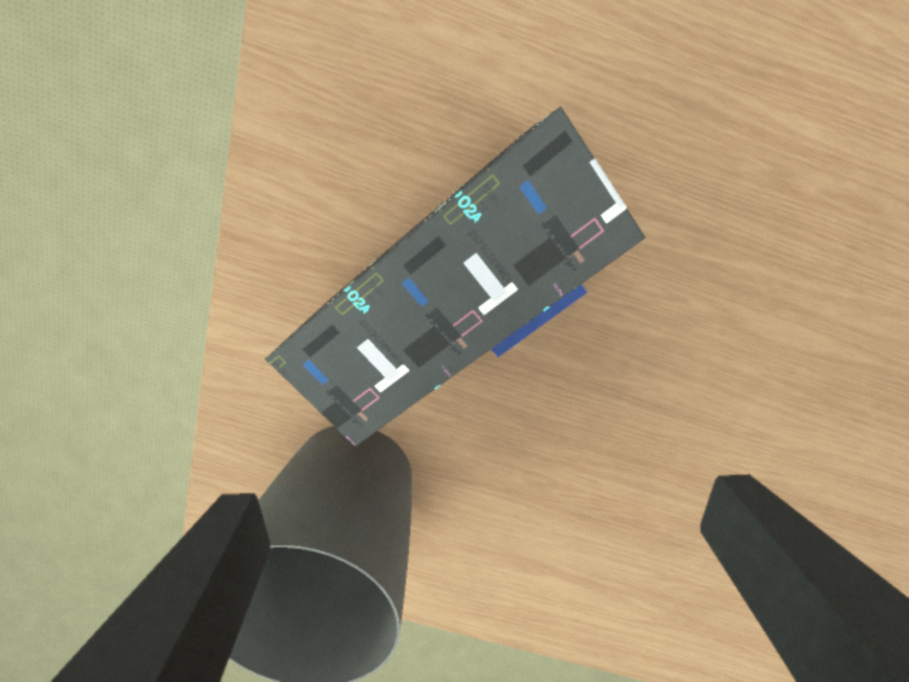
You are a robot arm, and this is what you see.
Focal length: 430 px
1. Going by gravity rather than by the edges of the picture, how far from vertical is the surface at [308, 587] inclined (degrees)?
4
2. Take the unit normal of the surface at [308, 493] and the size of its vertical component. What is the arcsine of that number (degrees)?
3
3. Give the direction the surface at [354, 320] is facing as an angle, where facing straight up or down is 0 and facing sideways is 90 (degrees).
0
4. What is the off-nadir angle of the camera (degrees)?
22
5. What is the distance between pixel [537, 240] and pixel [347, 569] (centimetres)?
24.6
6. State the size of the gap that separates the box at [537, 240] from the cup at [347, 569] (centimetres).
4.2
